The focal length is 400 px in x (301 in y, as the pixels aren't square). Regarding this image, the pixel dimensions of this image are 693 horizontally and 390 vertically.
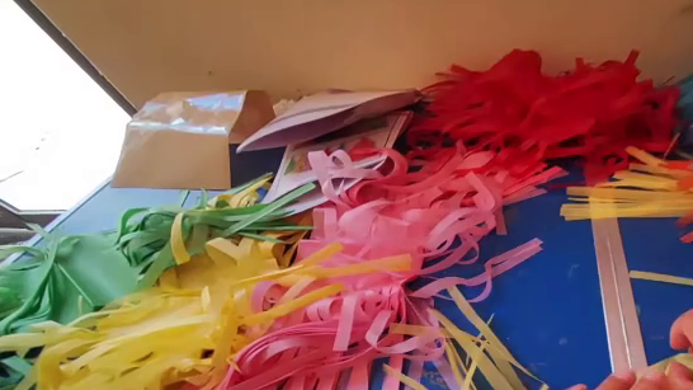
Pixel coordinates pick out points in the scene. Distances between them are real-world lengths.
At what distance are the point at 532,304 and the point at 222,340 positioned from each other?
222 millimetres

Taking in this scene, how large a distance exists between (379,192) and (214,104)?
0.285 metres

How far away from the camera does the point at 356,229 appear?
1.108 feet

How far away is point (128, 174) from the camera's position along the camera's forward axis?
0.605 m

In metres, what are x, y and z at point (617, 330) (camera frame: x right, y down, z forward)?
(0.181, 0.116, 0.221)

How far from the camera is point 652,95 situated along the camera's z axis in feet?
1.277

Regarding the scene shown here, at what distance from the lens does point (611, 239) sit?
0.296 m

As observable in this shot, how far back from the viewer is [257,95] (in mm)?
605

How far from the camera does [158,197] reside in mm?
563

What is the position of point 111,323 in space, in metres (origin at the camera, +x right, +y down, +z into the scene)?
(-0.190, 0.140, 0.363)

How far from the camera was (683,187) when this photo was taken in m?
0.285

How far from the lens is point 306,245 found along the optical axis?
388mm

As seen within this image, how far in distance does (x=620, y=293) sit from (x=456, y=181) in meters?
0.204

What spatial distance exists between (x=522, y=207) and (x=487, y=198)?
0.121 feet

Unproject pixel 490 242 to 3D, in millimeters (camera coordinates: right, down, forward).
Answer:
(123, 50, 338)

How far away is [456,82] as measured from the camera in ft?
1.967
